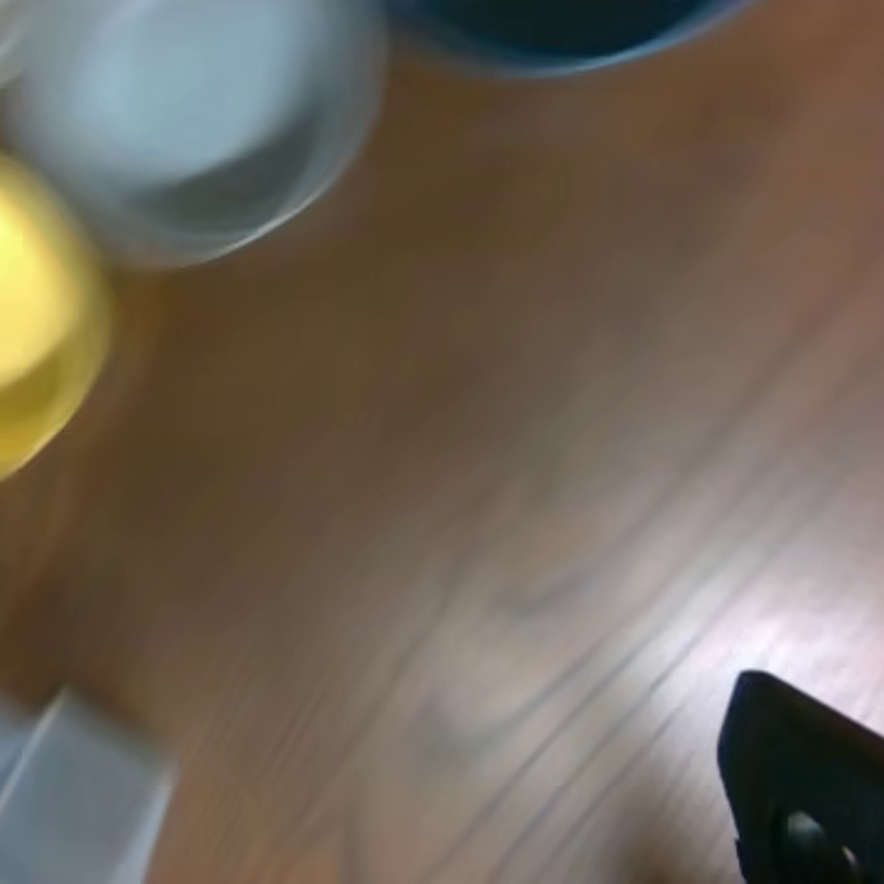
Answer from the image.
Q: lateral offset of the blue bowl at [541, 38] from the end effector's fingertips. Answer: That's 7.4 centimeters right.
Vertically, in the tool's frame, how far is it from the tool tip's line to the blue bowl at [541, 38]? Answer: Move 8.4 centimeters up.
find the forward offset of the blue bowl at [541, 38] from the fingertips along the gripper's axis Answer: About 24.4 centimeters, forward only.
